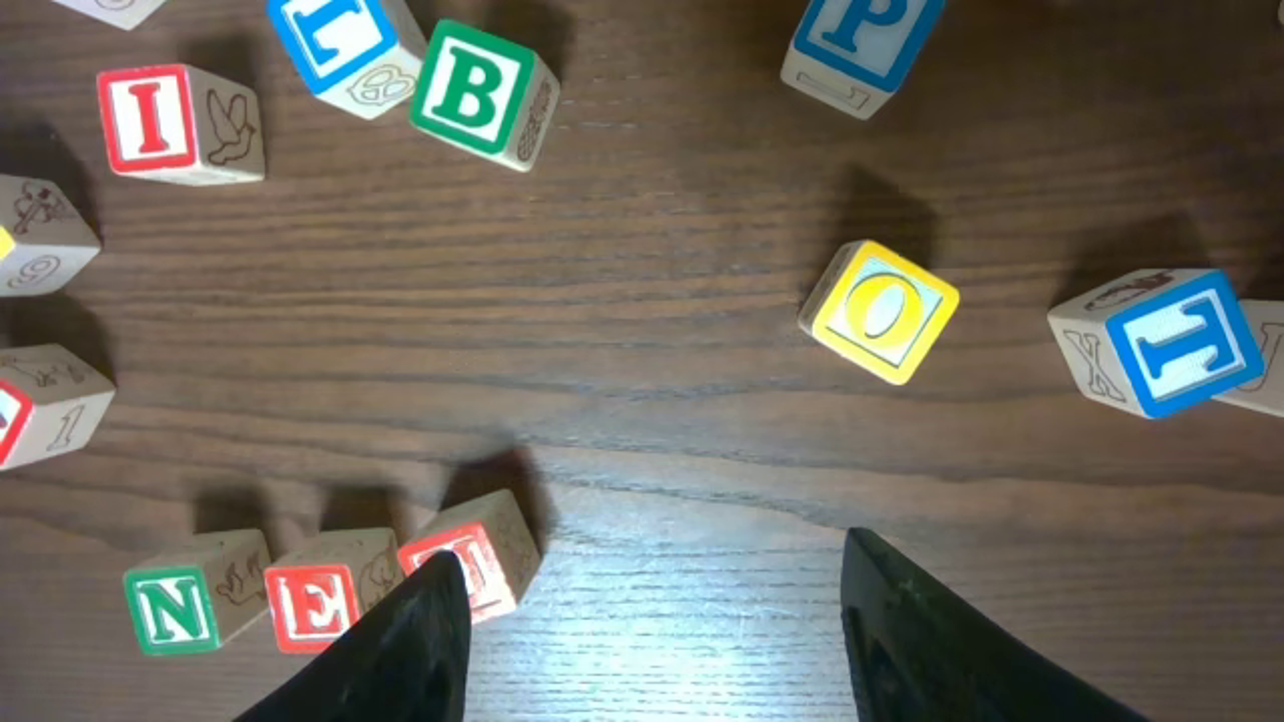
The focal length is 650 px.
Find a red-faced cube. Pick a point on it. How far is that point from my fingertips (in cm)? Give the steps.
Where the fingertips would meet: pixel (634, 596), depth ≈ 9.5 cm
Red-faced cube: pixel (181, 113), depth ≈ 18.9 cm
Forward = object depth - fingertip depth = 18.9 - 9.5 = 9.4 cm
Right of the fingertips ≈ -13.3 cm
Down from the fingertips ≈ -10.7 cm
Distance = √(forward² + right² + down²) = √(9.4² + (-13.3)² + (-10.7)²) = 19.5 cm
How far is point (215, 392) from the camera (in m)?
0.23
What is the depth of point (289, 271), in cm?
22.3
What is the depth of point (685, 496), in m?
0.22
